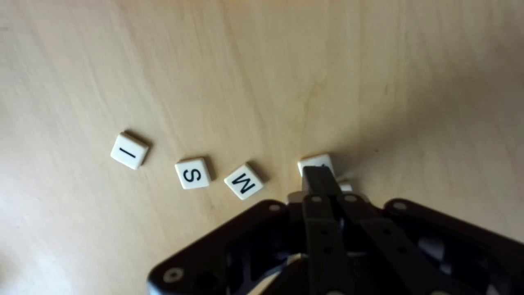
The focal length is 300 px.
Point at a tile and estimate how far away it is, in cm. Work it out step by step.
Position in the image: (191, 168)
Opposite edges: (178, 176), (208, 171)
Apparent size = √((208 − 178)² + (176 − 171)²) = 30 px
Real size ≈ 1.9 cm
Depth = focal length × real size / apparent size = 300 × 1.9 / 30 = 19.0 cm
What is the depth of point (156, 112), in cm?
17.6
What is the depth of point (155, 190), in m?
0.198
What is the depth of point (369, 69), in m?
0.154
